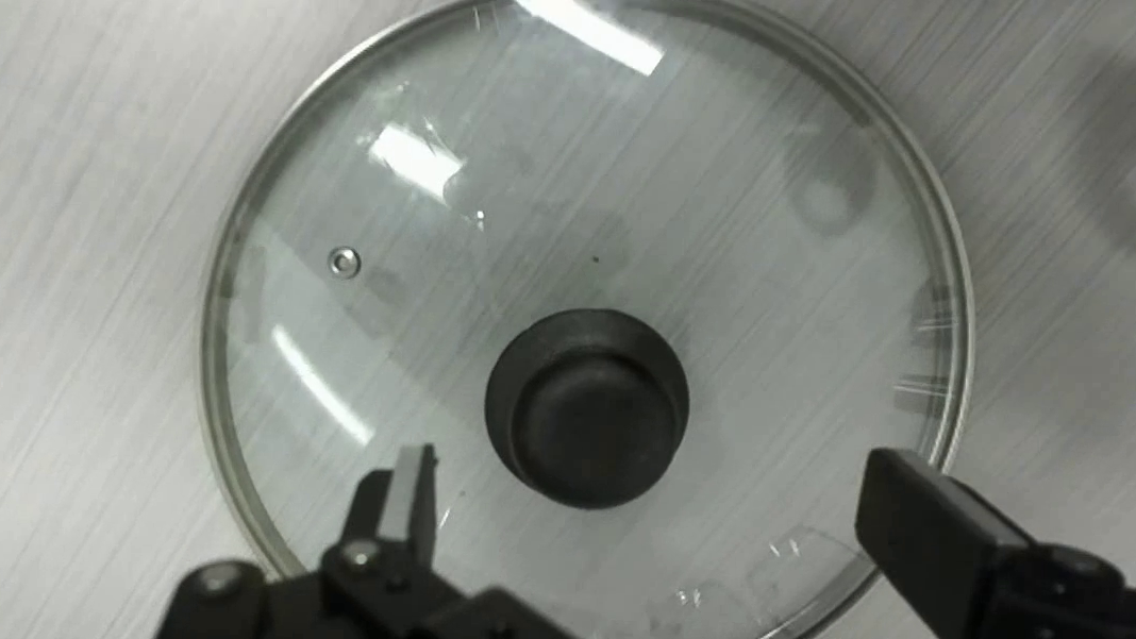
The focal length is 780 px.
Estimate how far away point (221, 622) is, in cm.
10.1
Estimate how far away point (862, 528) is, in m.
0.16
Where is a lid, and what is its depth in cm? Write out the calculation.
Location: (588, 262)
Endpoints: (204, 321), (971, 332)
Apparent span = sqrt((971 - 204)**2 + (332 - 321)**2) = 767 px
Real span ~ 25.5 cm
Distance from the camera = focal length * real span / apparent span = 780 * 25.5 / 767 = 25.9 cm
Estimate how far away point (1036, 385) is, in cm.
26.7
